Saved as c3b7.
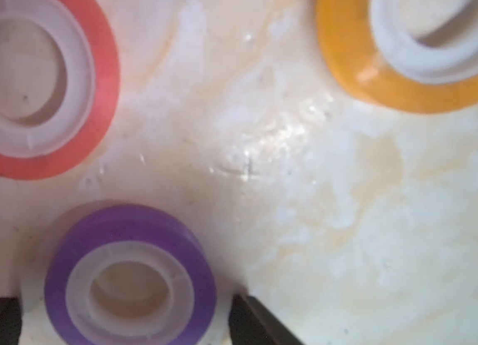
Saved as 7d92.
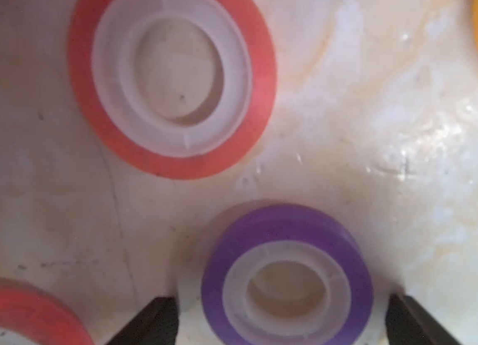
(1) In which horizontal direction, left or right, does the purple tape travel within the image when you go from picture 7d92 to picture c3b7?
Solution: left
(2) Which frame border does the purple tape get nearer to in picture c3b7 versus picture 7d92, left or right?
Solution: left
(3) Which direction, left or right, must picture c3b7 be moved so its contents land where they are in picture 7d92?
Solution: right
